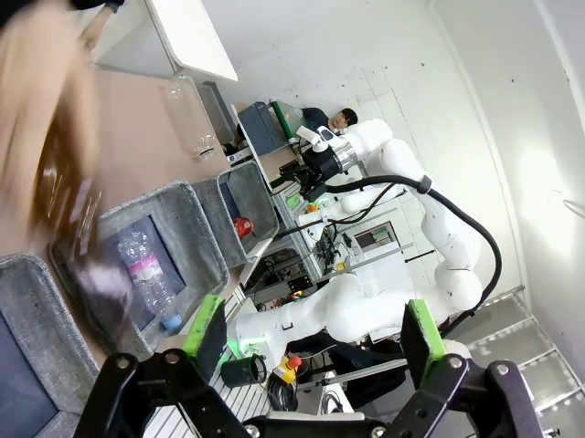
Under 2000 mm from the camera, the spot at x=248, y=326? yes
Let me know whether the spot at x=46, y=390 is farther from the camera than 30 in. no
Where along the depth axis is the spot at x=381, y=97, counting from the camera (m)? approximately 3.547 m
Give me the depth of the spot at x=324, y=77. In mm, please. approximately 3561 mm
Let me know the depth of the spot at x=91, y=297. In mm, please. approximately 422 mm
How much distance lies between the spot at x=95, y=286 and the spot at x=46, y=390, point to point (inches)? approximately 7.4 in
